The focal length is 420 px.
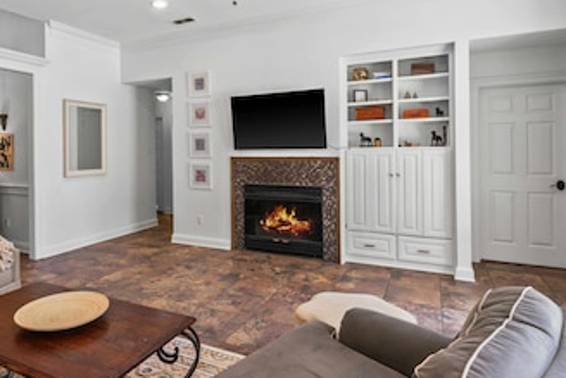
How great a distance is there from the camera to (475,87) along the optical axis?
4779 millimetres

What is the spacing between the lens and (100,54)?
520 cm

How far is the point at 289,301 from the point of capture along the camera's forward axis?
3.62 metres

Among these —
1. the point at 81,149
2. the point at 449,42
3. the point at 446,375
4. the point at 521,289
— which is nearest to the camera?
the point at 446,375

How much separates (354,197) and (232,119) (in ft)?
5.62

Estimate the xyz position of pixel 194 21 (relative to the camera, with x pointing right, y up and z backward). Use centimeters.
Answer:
(-110, 203, -472)

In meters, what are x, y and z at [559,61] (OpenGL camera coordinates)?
(2.68, 1.31, -4.53)

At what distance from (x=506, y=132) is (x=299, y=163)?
85.4 inches

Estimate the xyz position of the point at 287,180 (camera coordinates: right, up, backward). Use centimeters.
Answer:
(0, 13, -490)

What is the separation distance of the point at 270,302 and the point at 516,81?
3.41 meters

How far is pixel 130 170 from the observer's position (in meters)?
5.95

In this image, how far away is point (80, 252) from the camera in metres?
4.84

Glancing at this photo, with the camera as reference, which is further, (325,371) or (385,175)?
(385,175)

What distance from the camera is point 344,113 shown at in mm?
4716

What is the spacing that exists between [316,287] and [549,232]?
2.54 m

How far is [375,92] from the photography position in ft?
15.8

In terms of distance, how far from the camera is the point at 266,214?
514 centimetres

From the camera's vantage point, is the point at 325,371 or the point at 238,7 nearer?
the point at 325,371

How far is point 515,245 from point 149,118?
16.4 feet

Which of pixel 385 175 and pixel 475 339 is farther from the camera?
pixel 385 175

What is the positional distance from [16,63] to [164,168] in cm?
423

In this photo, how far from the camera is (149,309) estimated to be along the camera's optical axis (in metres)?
2.16

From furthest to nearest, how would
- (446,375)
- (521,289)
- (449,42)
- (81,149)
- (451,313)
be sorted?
(81,149)
(449,42)
(451,313)
(521,289)
(446,375)
